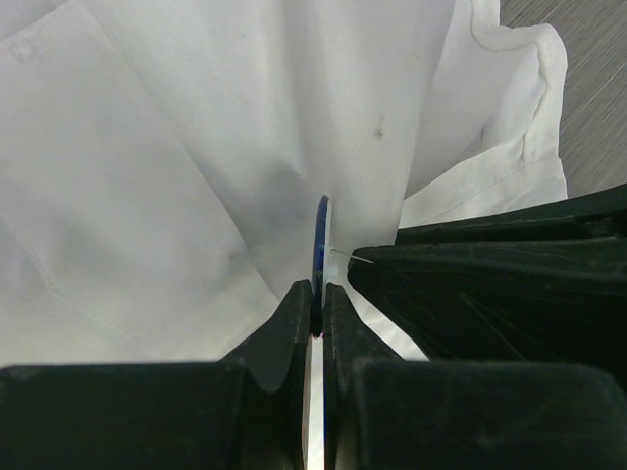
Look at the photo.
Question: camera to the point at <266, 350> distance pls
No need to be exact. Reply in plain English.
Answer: The camera is 9 centimeters from the point at <266, 350>.

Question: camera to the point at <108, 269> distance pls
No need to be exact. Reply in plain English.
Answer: The camera is 13 centimeters from the point at <108, 269>.

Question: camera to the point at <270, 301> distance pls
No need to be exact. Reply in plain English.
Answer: The camera is 15 centimeters from the point at <270, 301>.

